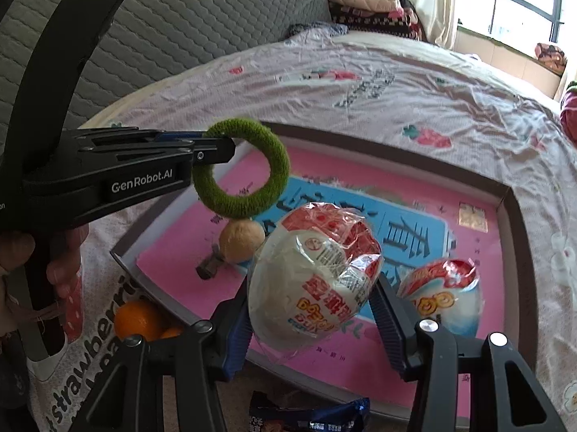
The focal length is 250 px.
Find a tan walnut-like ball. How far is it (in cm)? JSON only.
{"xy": [240, 240], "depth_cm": 16.5}
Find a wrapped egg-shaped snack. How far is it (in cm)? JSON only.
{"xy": [319, 275], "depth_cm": 8.3}
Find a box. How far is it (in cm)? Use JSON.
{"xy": [507, 214], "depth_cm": 19.5}
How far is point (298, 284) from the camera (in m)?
0.080
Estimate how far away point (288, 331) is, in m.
0.080
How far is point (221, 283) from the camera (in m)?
0.165
